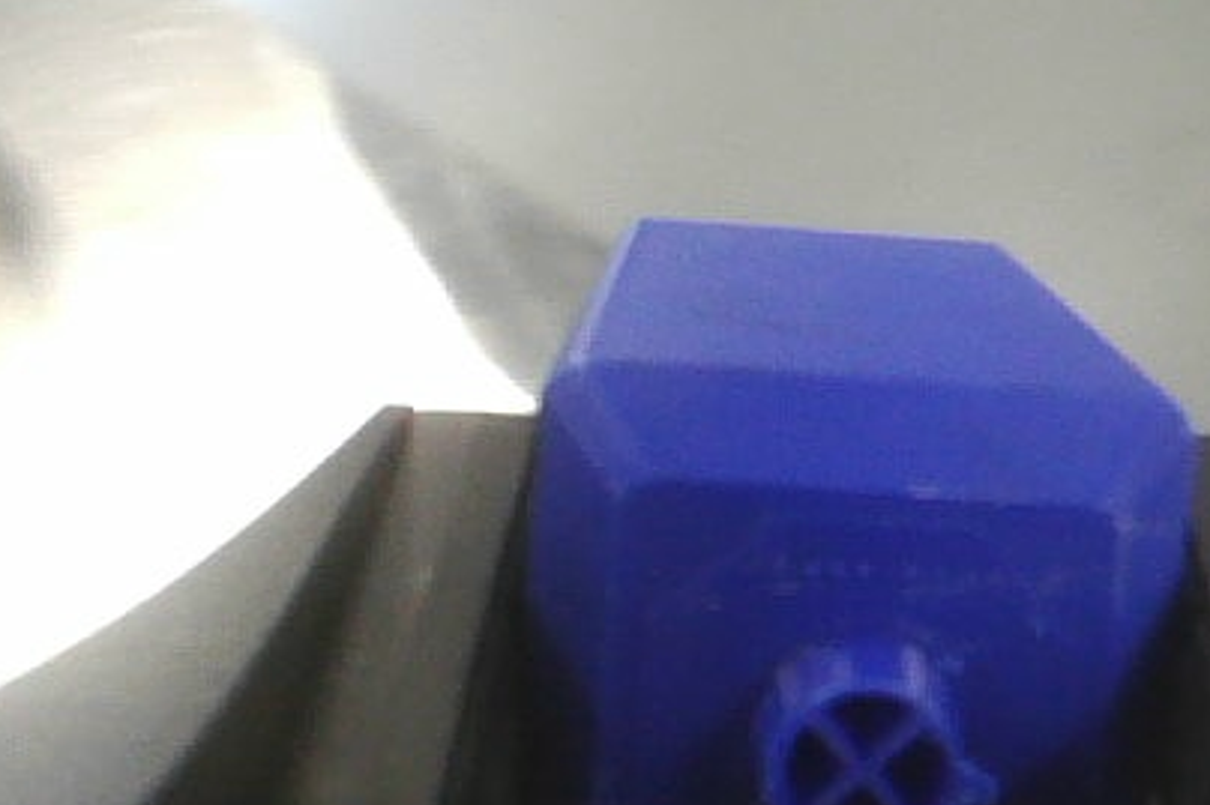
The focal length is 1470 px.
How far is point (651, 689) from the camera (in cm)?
8.9
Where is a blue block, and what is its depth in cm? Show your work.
Location: (861, 510)
Endpoints: (529, 599), (1158, 626)
Size in pixels = sqrt((1158 - 529)^2 + (626 - 599)^2) = 630 px
True size: about 4.0 cm
Distance = focal length * true size / size in pixels = 1470 * 4.0 / 630 = 9.3 cm
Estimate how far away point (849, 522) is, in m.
0.088
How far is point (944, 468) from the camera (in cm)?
9.0
